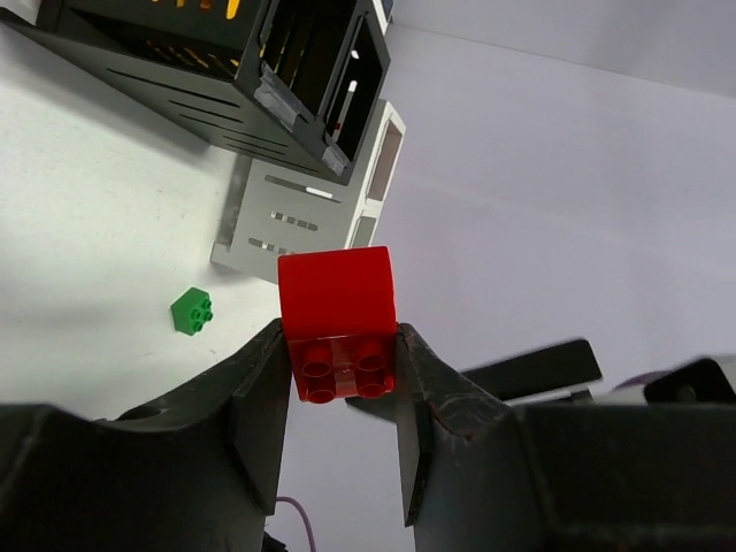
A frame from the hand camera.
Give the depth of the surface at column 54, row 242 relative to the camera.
274 millimetres
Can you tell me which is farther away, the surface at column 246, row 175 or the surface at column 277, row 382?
the surface at column 246, row 175
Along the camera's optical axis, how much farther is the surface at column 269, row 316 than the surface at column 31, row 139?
406 millimetres
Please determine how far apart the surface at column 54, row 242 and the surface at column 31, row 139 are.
63 millimetres
